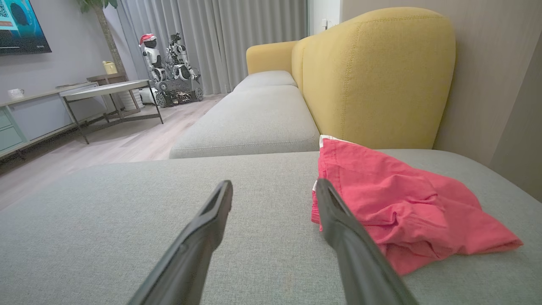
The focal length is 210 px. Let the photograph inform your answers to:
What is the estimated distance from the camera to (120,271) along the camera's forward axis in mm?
263

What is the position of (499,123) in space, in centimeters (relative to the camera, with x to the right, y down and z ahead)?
(50.6, -10.2, 43.7)

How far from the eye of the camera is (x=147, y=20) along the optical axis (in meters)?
3.239

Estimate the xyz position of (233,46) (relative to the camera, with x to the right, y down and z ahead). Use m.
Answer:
(-0.634, -2.039, 3.419)

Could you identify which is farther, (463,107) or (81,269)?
(463,107)

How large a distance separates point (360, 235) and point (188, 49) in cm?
418.4

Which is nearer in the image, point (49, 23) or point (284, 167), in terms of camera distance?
point (284, 167)

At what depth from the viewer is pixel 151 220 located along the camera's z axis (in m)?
0.335

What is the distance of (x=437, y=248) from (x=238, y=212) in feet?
0.834

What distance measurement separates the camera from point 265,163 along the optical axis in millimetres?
469

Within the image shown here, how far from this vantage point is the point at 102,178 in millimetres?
498

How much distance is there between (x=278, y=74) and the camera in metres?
2.300

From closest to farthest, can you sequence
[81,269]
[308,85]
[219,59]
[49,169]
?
[81,269], [308,85], [49,169], [219,59]

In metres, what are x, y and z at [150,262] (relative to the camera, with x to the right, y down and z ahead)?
(-0.159, 0.122, 0.270)

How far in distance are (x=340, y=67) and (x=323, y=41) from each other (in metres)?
0.332

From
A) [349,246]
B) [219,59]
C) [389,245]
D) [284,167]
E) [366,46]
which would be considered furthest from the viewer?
[219,59]

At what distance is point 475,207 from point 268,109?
79.1 cm

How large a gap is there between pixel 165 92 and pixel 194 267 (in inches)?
142.22

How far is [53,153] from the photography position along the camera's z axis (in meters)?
1.821

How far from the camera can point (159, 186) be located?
0.421m

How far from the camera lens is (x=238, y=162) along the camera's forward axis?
490 mm

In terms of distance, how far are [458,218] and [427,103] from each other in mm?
426
